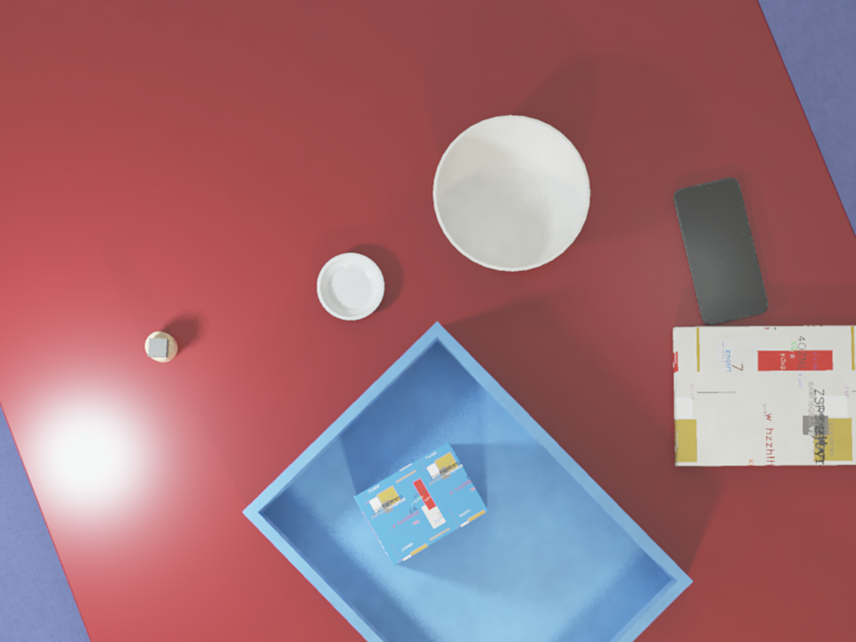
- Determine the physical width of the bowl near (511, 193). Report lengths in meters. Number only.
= 0.17
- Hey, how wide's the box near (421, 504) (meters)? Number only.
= 0.12
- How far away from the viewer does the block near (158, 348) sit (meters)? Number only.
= 2.64
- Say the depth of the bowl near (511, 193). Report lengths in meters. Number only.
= 2.71
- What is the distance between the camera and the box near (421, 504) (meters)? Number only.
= 2.59
